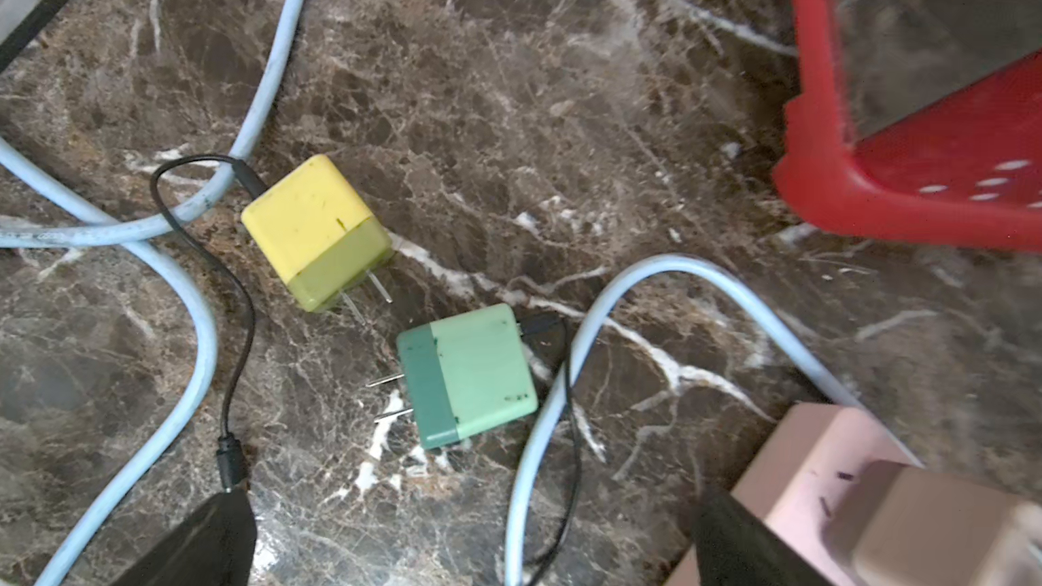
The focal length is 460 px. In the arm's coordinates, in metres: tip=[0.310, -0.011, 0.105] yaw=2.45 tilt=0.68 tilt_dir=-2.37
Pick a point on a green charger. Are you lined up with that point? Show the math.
Green charger: at (467, 375)
Going straight down, the gripper lands at: (449, 452)
Offset right in the picture ≈ 0.007 m
Offset up in the picture ≈ 0.025 m
Picture right, in the arm's axes = (cos(yaw), sin(yaw)) = (cos(2.45), sin(2.45)) = (-0.770, 0.638)
Picture up, in the arm's axes = (-sin(yaw), cos(yaw)) = (-0.638, -0.770)
Move = offset right * picture right + offset up * picture up = 0.007 * (-0.770, 0.638) + 0.025 * (-0.638, -0.770) = (-0.021, -0.015) m
New position = tip + move = (0.310, -0.011) + (-0.021, -0.015) = (0.289, -0.026) m
Length of the move = sqrt((-0.021)^2 + (-0.015)^2) = 0.026 m
Lined up (within 0.02 m)? 0.026 >= 0.02, so no
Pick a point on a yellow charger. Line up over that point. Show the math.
Yellow charger: at (315, 231)
Going straight down, the gripper lands at: (449, 452)
Offset right in the picture ≈ -0.051 m
Offset up in the picture ≈ 0.076 m
Picture right, in the arm's axes = (cos(yaw), sin(yaw)) = (cos(2.45), sin(2.45)) = (-0.770, 0.638)
Picture up, in the arm's axes = (-sin(yaw), cos(yaw)) = (-0.638, -0.770)
Move = offset right * picture right + offset up * picture up = -0.051 * (-0.770, 0.638) + 0.076 * (-0.638, -0.770) = (-0.009, -0.091) m
New position = tip + move = (0.310, -0.011) + (-0.009, -0.091) = (0.301, -0.102) m
Length of the move = sqrt((-0.009)^2 + (-0.091)^2) = 0.091 m
Already lined up (within 0.02 m)? 0.091 >= 0.02, so no
